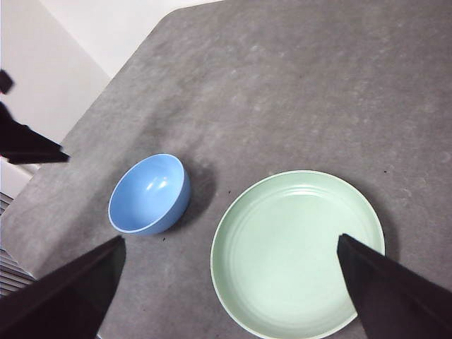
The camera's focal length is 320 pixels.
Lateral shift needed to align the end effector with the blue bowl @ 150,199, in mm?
Just about 136 mm to the left.
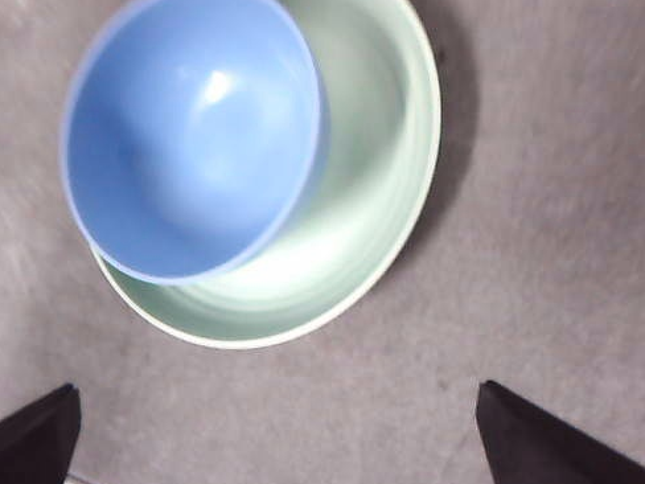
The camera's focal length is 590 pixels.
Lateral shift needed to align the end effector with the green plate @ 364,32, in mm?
Just about 41 mm to the right.
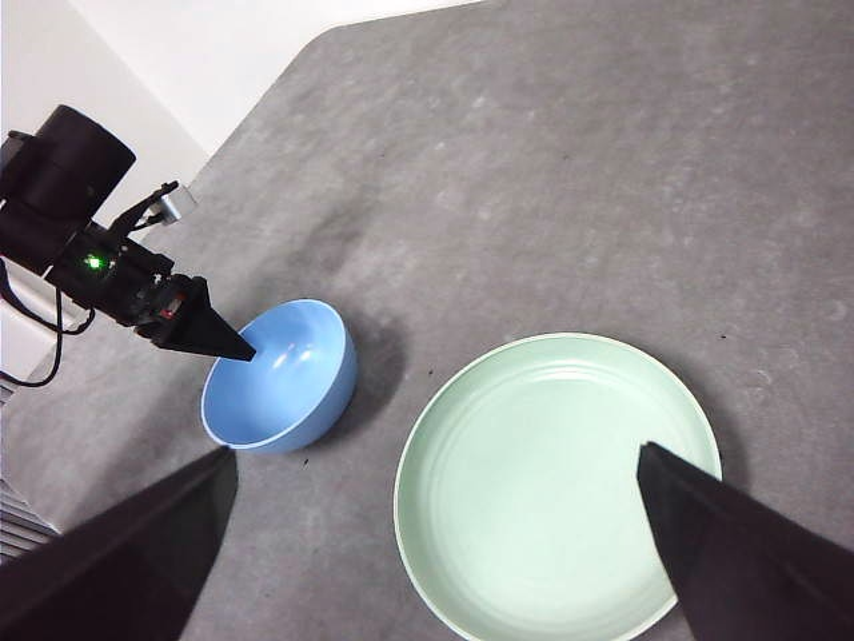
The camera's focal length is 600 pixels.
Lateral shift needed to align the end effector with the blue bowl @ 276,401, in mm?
Just about 138 mm to the left.
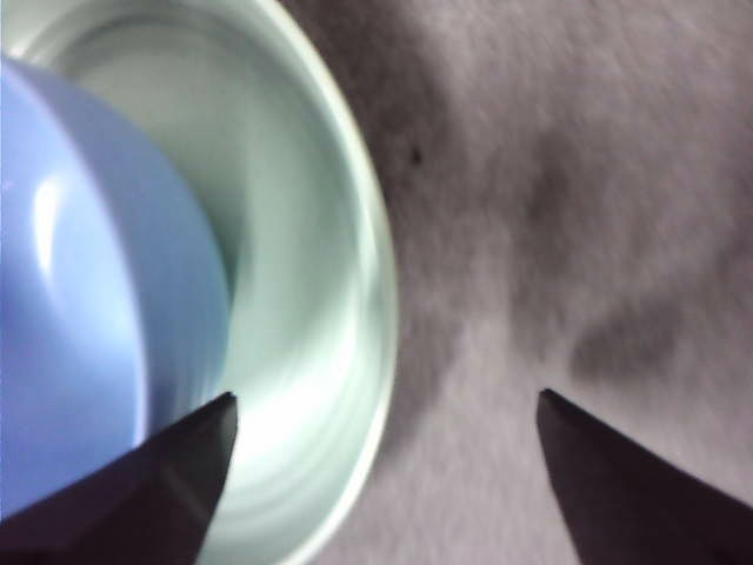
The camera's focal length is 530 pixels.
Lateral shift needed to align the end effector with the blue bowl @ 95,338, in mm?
Just about 94 mm to the left.
